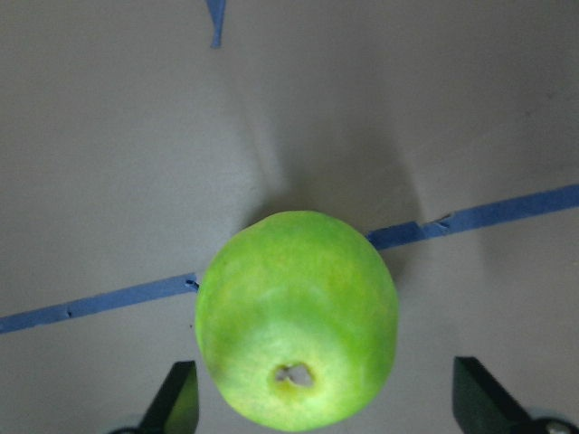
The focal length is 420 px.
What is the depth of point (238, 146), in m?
0.18
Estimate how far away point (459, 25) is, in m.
0.16
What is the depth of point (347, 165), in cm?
17.9
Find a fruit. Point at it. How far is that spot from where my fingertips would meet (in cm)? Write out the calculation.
Where the fingertips would meet: at (323, 371), depth: about 16.0 cm
Fruit: at (297, 316), depth: about 13.4 cm
Ahead = object depth - fingertip depth = 13.4 - 16.0 = -2.6 cm
Right of the fingertips: about -1.0 cm
Down from the fingertips: about -2.7 cm
Total distance = sqrt(ahead^2 + right^2 + down^2) = sqrt((-2.6)^2 + (-1.0)^2 + (-2.7)^2) = 3.9 cm
